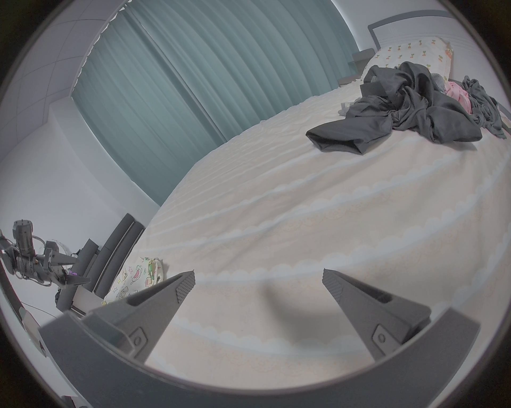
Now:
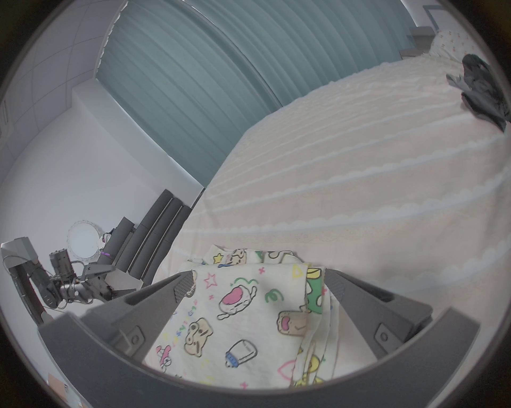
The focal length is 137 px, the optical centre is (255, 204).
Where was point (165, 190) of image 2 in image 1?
[127, 214]
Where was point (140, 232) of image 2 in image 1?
[104, 254]
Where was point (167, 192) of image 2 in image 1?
[128, 216]
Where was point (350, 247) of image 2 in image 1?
[175, 258]
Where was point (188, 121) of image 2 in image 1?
[149, 150]
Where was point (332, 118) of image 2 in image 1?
[225, 168]
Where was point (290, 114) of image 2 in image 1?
[218, 156]
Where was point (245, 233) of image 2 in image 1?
[154, 250]
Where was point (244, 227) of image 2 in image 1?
[155, 247]
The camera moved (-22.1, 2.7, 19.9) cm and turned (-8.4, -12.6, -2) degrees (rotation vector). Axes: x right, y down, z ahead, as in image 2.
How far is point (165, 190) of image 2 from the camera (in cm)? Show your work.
Same point in image 1: (127, 214)
Lens distortion: too large to triangulate
Depth by eye ≈ 174.0 cm
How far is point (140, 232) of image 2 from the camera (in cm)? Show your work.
Same point in image 1: (104, 254)
Lens distortion: too large to triangulate
Depth by eye ≈ 134.7 cm
